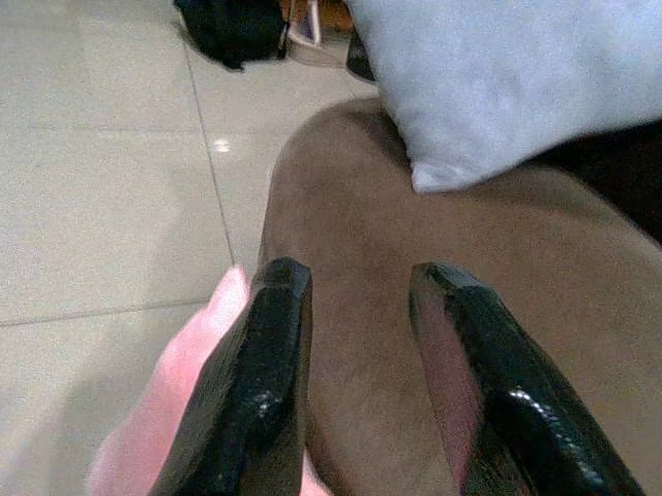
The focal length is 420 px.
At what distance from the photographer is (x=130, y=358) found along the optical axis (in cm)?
66.2

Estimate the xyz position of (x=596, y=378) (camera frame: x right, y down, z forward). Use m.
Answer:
(0.209, 0.106, 0.333)

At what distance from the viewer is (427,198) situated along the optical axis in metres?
0.418

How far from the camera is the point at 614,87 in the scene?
0.408m

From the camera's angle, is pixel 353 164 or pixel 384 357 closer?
pixel 384 357

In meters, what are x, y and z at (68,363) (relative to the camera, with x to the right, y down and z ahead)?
(-0.397, 0.179, 0.634)

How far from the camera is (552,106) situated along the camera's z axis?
402 millimetres

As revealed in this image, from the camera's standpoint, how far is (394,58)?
417 millimetres

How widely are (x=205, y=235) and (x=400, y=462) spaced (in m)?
0.684

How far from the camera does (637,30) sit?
0.393 meters

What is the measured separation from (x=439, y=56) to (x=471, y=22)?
0.045m

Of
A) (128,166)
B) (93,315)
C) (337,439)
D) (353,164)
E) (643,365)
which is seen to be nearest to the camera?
(337,439)

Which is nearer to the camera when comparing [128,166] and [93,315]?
[93,315]

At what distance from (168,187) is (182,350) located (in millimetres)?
665

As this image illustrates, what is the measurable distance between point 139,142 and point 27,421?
0.661 m

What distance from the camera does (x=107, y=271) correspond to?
29.79 inches

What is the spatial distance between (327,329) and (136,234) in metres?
0.638

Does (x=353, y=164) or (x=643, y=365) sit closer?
(x=643, y=365)

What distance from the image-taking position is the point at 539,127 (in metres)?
0.409

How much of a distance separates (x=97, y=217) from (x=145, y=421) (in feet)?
2.008

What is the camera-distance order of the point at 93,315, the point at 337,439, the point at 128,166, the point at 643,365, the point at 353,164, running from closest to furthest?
the point at 337,439, the point at 643,365, the point at 353,164, the point at 93,315, the point at 128,166

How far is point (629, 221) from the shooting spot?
55.5cm

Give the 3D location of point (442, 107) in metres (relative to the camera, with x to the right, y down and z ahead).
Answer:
(0.104, -0.129, 0.398)
